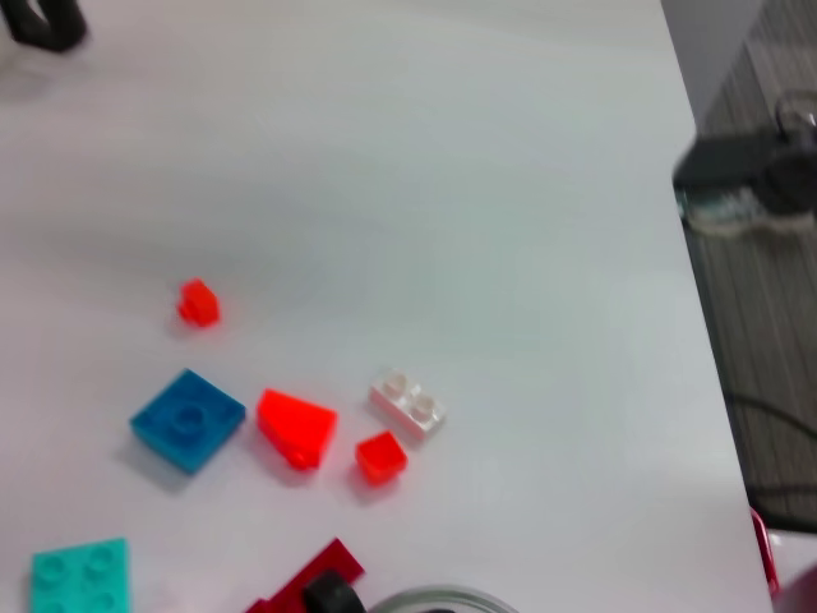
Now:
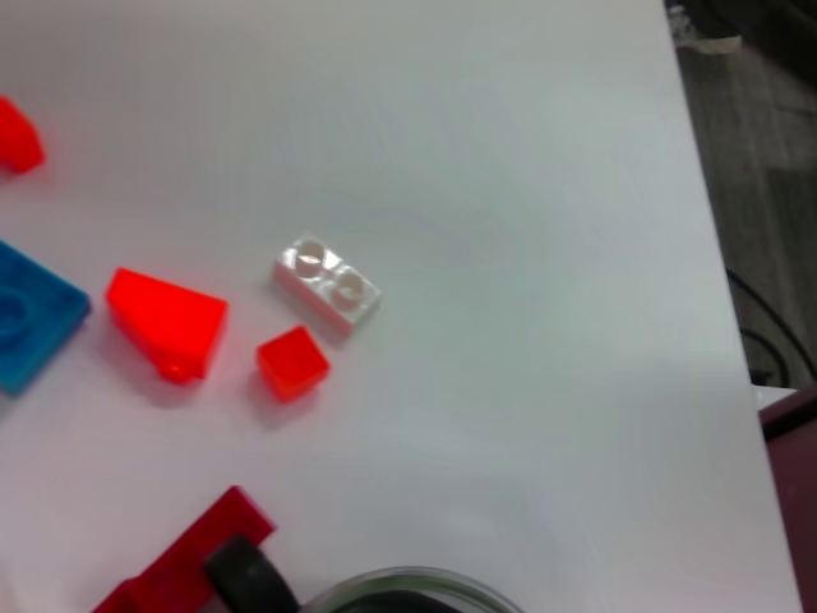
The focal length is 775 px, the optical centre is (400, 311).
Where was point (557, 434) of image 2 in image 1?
[581, 521]
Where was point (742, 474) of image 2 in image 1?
[735, 560]
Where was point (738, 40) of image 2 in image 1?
[810, 219]
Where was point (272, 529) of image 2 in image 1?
[360, 571]
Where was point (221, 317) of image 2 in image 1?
[332, 423]
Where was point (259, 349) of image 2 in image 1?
[358, 445]
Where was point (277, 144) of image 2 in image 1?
[374, 306]
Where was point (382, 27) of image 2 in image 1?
[452, 224]
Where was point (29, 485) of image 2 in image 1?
[200, 535]
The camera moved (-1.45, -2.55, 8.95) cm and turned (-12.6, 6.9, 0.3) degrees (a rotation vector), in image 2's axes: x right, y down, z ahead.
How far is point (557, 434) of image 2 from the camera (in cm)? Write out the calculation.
In image 1: (581, 521)
Lens distortion: small
With the camera's turn undone = (581, 521) rotated by (12.6, -6.9, -0.3) degrees = (481, 342)
Shift in y = 342 - 434 = -92 px
Pixels from centre = 342 - 311 = 31 px
Depth = (focal length × move down - pixels from centre × move ahead) / shift = (775 × (-2.55) - 31 × 8.95) / (-92) = (-1976.25 - 277.45) / (-92) = -2253.7 / (-92) = 24.5 cm
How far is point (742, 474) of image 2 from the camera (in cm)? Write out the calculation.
In image 1: (735, 560)
Lens distortion: small
With the camera's turn undone = (735, 560) rotated by (12.6, -6.9, -0.3) degrees = (618, 374)
Shift in x = 618 - 742 = -124 px
Pixels from centre = 618 - 400 = 218 px
Depth = (focal length × move right - pixels from centre × move ahead) / shift = (775 × (-1.45) - 218 × 8.95) / (-124) = (-1123.75 - 1951.1) / (-124) = -3074.85 / (-124) = 24.8 cm
